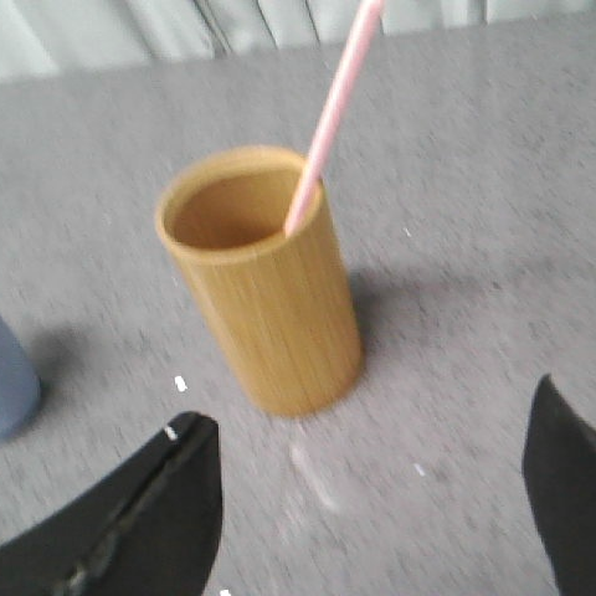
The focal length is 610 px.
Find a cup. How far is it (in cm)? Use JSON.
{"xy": [270, 291], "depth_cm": 27.7}
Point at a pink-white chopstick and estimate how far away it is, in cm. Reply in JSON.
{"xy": [312, 168], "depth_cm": 28.0}
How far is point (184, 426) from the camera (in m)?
0.104
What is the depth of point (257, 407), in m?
0.363
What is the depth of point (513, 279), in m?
0.400
